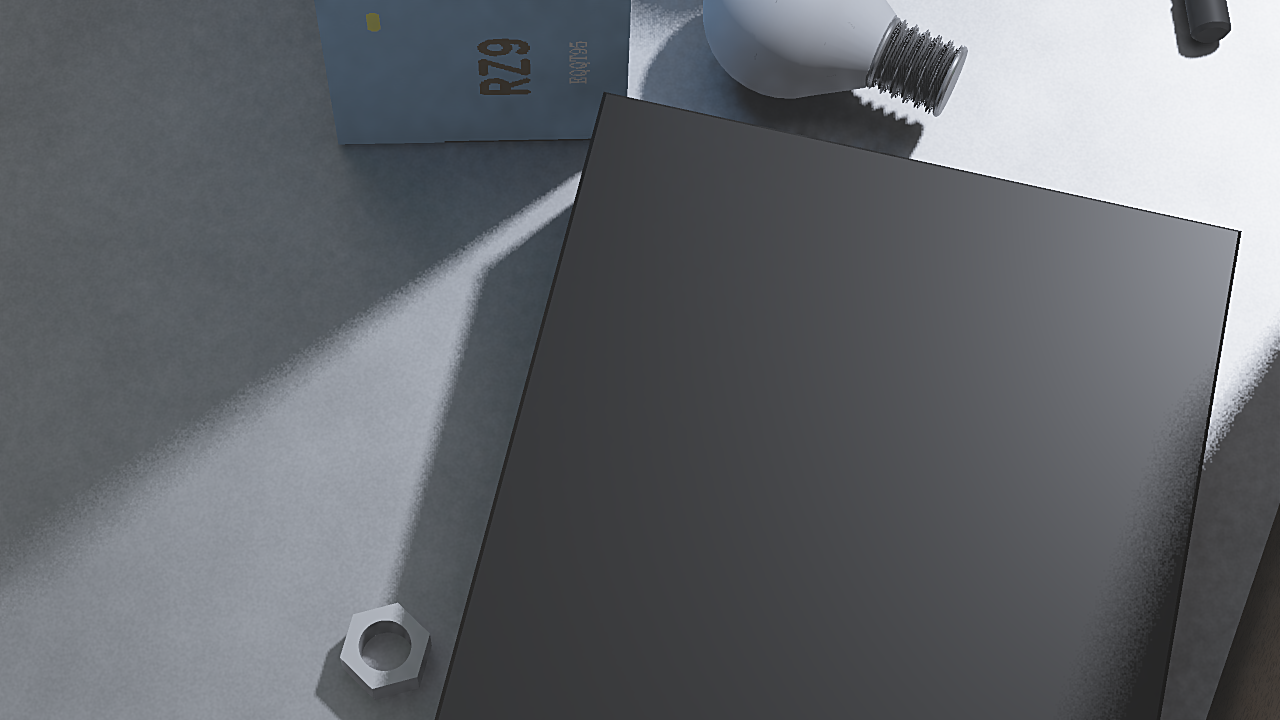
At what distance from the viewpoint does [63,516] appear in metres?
0.581

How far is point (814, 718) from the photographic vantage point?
0.524 meters

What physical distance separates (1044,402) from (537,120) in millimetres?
130

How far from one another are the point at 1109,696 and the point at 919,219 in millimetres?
103

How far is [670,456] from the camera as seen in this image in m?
0.543

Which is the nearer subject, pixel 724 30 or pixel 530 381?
pixel 530 381

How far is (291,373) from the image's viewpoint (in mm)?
594

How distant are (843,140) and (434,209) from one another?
9.1cm

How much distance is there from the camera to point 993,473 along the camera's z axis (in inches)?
21.38

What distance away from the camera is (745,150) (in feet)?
1.865

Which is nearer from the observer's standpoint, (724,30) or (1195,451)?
(1195,451)

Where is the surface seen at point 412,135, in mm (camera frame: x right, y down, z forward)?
(-49, -49, 611)

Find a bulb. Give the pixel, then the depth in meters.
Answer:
(830, 49), 0.594 meters

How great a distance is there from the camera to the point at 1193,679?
1.879ft

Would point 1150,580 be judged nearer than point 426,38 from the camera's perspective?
Yes

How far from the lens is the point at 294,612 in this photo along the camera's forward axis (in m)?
0.574

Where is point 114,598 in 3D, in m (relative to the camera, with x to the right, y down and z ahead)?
(-0.107, 0.049, 0.574)

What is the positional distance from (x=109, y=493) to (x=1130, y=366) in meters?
0.210
